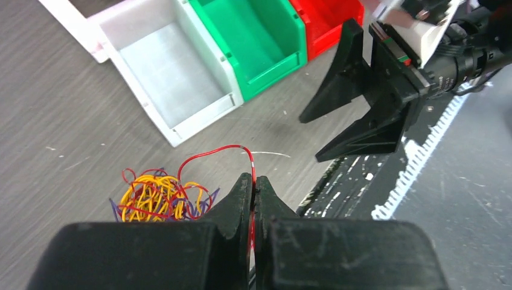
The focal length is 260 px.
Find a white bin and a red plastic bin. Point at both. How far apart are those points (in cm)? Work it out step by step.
White bin: pixel (162, 51), depth ~ 39.8 cm
Red plastic bin: pixel (324, 14), depth ~ 45.1 cm
Difference in the image plane ~ 27.5 cm
Depth difference = 45.1 - 39.8 = 5.3 cm
Straight-line distance = sqrt(difference in the image plane**2 + depth difference**2) = sqrt(27.5**2 + 5.3**2) = 28.0 cm
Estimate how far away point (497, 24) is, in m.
0.199
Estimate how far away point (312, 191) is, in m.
0.428
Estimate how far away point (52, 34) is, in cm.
37.2
